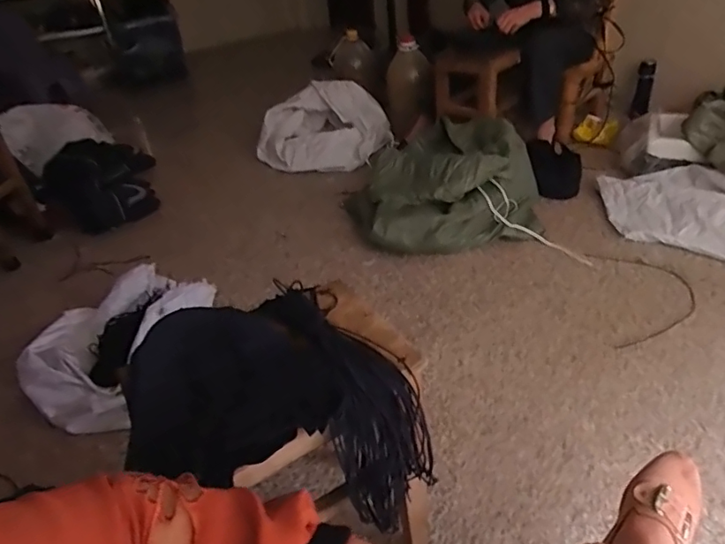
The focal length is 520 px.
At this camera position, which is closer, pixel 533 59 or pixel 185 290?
pixel 185 290

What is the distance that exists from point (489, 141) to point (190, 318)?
1.118 metres

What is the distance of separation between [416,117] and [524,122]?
377 mm

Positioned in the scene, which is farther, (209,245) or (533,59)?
(533,59)

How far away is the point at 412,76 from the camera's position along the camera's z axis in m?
1.830

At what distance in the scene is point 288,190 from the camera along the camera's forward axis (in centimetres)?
174.1

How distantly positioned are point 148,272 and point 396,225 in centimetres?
63.8

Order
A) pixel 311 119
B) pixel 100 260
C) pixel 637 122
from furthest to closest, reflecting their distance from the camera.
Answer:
1. pixel 311 119
2. pixel 637 122
3. pixel 100 260

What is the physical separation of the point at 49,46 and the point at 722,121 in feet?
7.258

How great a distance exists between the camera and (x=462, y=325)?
1203mm

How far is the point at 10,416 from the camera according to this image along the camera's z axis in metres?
1.219

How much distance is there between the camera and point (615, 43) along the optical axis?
1.921 m

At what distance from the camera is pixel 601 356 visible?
3.637ft

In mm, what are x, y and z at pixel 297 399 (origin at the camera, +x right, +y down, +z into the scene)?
(-70, 138, 561)

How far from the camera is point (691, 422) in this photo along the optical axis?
38.02 inches

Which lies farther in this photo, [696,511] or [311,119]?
[311,119]

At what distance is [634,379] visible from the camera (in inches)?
41.53

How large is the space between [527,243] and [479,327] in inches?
14.17

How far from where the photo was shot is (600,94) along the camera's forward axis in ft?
6.455

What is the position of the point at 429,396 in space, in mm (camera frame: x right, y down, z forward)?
(137, 254, 1066)

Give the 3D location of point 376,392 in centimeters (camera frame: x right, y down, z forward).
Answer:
(1.6, 13.4, 57.9)

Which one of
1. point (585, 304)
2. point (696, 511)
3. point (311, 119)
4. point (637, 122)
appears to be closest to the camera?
point (696, 511)

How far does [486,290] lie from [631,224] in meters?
0.513
